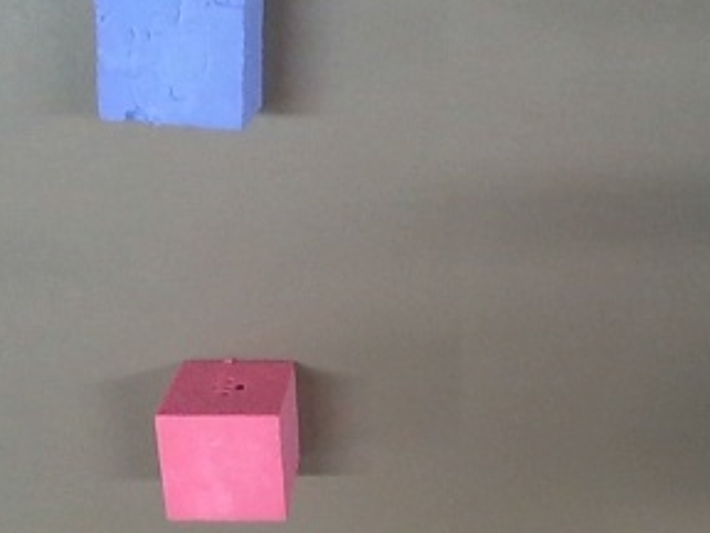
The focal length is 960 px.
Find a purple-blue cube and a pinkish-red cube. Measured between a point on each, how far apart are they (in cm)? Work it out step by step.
Purple-blue cube: pixel (183, 50), depth ≈ 39.5 cm
Pinkish-red cube: pixel (228, 440), depth ≈ 45.6 cm
Gap in the image plane ≈ 17.2 cm
Depth gap = 45.6 - 39.5 = 6.1 cm
Straight-line distance = √(gap in the image plane² + depth gap²) = √(17.2² + 6.1²) = 18.2 cm
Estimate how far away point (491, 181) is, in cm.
47.4
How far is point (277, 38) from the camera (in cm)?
45.1
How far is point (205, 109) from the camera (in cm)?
40.2
